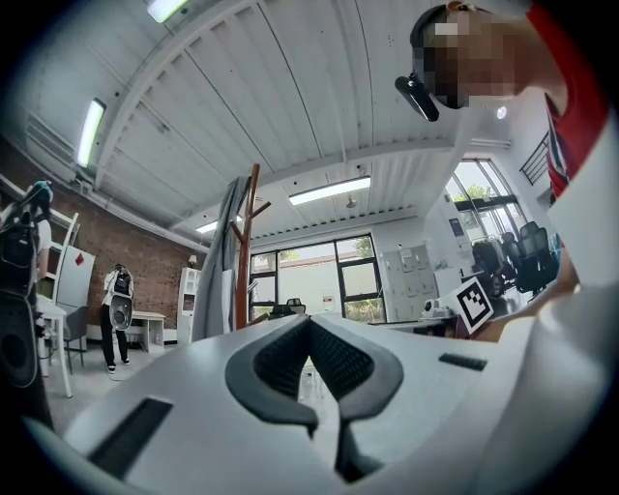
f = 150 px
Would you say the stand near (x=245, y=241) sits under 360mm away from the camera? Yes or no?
No
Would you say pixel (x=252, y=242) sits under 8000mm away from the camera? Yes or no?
Yes
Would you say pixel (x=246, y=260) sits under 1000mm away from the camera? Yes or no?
Yes
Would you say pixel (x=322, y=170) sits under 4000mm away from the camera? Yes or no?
Yes
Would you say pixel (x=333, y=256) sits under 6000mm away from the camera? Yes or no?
Yes
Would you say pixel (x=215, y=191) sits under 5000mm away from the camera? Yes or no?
Yes
